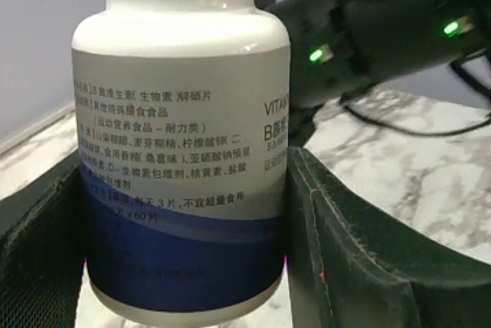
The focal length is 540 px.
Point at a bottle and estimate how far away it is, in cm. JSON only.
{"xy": [180, 69], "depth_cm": 10.2}
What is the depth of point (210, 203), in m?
0.109
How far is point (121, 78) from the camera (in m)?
0.104
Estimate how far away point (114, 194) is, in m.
0.112
